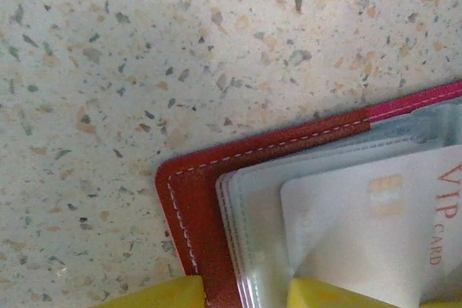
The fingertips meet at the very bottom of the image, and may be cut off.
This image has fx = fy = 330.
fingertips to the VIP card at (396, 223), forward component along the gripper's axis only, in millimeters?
7
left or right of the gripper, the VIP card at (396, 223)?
right
